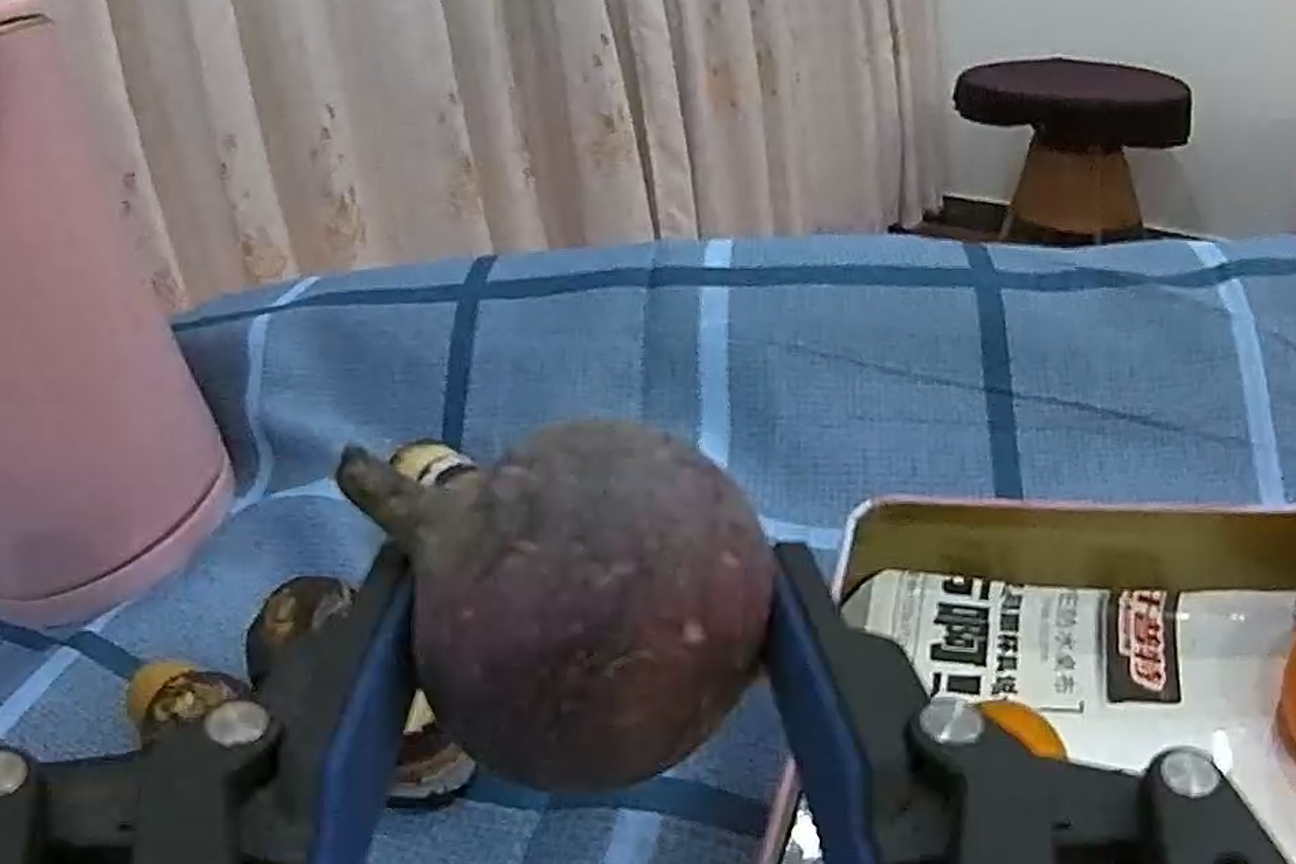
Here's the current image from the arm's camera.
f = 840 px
**Question:** Tell me the width of the dark purple fruit in the real world. Report lengths in mm.
**Answer:** 44 mm

**Question:** camera to the stool @ 1080,110 distance pls
Report lengths in mm.
**Answer:** 1602 mm

**Question:** Now find how far the stool @ 1080,110 is from the dark purple fruit @ 594,579. Report lengths in mm.
**Answer:** 1963 mm

**Question:** How far away from the viewer does the dark purple fruit sit? Report lengths in mm.
**Answer:** 90 mm

